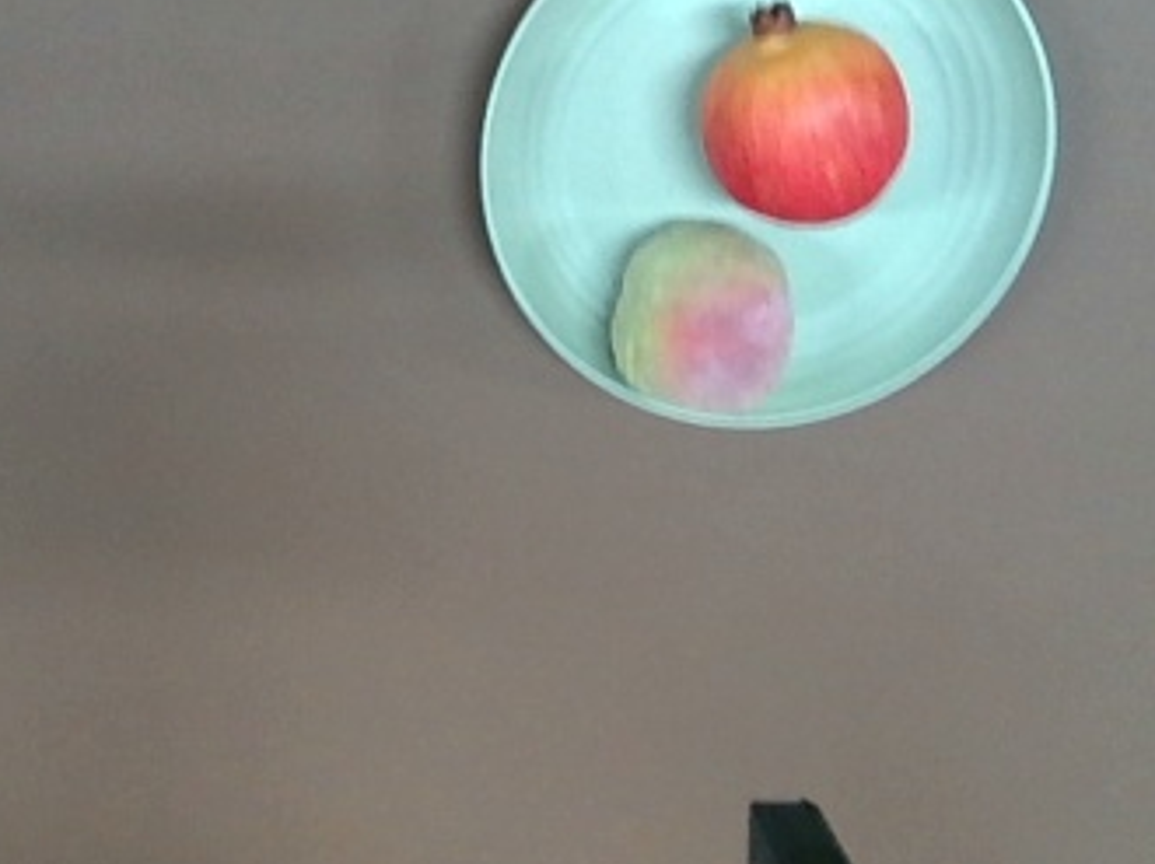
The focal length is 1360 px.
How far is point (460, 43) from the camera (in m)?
0.549
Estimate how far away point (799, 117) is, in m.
0.481
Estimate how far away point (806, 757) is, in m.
0.659
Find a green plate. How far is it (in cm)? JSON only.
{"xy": [589, 162], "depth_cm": 55.6}
